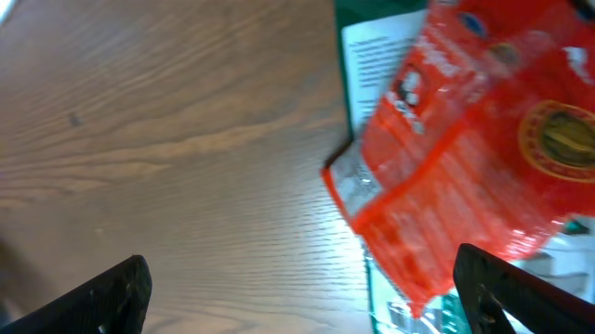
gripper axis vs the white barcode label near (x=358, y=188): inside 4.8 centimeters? yes
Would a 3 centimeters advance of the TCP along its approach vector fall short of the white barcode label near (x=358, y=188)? yes
